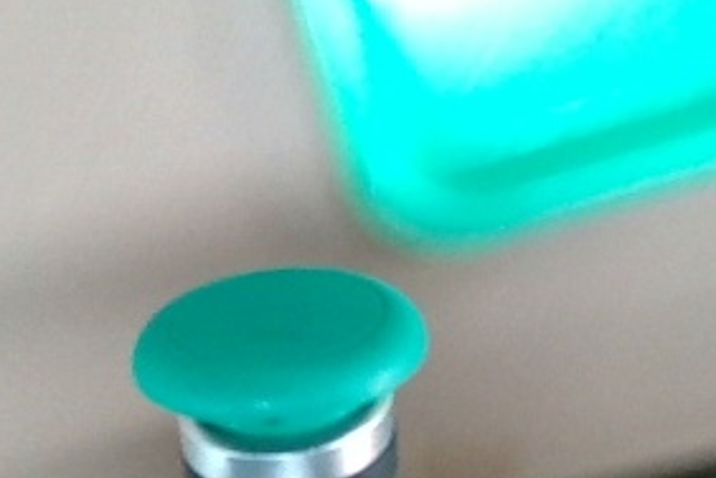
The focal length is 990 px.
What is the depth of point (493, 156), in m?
0.264
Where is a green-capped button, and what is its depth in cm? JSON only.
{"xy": [270, 357], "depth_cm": 12.9}
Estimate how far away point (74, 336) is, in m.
0.282
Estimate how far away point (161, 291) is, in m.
0.280
